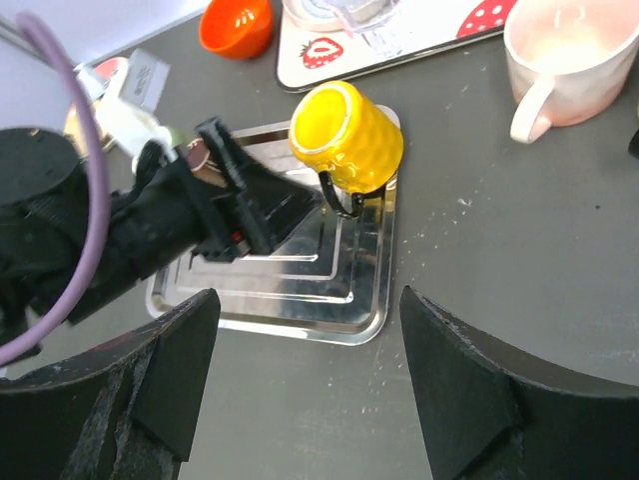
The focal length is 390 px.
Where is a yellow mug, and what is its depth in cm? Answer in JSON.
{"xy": [340, 135], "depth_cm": 33.7}
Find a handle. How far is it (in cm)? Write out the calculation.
Location: (529, 125)
Opposite edges: (529, 143), (534, 83)
Size in the image = √((534 − 529)² + (143 − 83)²) = 60 px
True size ≈ 4.4 cm
Distance = focal length × true size ÷ size in the image = 390 × 4.4 ÷ 60 = 28.6 cm
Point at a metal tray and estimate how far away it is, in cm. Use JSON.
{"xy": [320, 289], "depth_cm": 41.9}
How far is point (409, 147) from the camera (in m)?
0.409
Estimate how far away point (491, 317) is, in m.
0.334
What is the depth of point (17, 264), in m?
0.194
